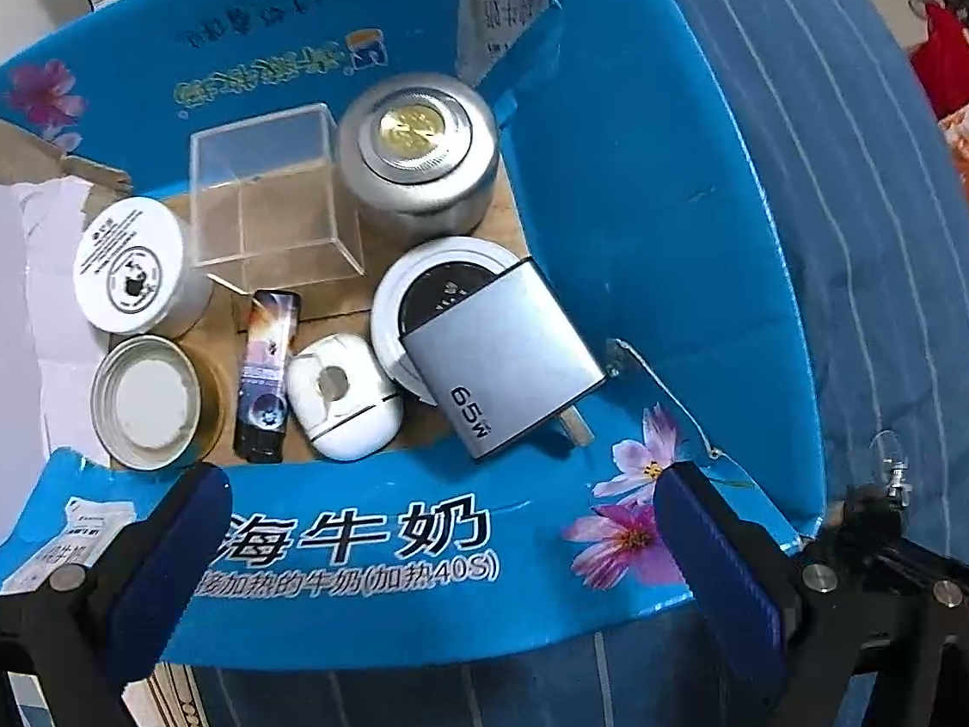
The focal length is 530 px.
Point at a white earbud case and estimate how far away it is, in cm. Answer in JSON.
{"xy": [341, 393], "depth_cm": 22.3}
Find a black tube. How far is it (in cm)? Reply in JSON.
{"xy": [268, 372], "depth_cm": 23.9}
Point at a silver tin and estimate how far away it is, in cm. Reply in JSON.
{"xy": [419, 153], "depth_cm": 20.5}
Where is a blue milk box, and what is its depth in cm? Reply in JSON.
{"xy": [401, 543], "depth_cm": 17.4}
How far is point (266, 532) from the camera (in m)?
0.190
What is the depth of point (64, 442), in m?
0.223
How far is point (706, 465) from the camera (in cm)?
16.4
